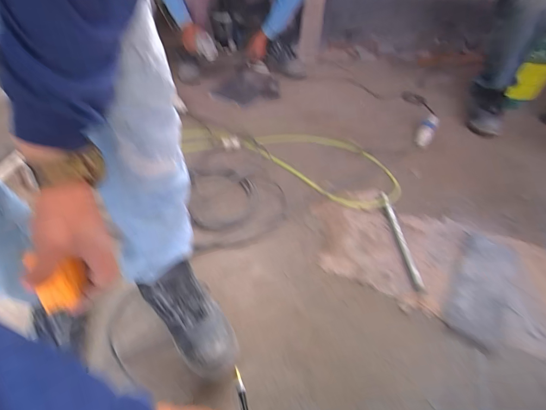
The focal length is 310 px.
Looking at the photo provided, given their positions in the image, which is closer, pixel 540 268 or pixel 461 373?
pixel 461 373

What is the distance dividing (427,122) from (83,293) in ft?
4.136

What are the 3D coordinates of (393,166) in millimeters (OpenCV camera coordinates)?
(427, -138, 1101)

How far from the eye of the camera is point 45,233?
10.60 inches

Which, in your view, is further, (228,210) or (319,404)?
(228,210)

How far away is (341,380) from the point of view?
0.592m

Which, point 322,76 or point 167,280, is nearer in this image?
point 167,280

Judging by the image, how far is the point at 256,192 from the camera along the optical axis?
3.093ft

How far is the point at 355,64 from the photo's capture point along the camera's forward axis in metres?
1.649

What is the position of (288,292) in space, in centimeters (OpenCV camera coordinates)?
(3.7, 20.5, 72.3)

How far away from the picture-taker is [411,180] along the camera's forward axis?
103.6cm

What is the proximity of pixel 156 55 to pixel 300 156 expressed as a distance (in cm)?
80.7

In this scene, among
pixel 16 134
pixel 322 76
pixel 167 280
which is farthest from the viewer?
pixel 322 76

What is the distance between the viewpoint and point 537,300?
2.372ft

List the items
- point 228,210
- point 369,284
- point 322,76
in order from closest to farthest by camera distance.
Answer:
point 369,284 → point 228,210 → point 322,76

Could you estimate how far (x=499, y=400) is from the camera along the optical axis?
1.875 ft

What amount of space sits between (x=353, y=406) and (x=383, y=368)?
102mm

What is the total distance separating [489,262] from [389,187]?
33.1cm

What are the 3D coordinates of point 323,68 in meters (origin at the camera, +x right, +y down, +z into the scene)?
(0.262, -0.711, 1.610)

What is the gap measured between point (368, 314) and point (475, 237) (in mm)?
416

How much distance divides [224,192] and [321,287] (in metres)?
0.403

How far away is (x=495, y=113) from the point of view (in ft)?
3.865

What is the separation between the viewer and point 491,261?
2.646 ft
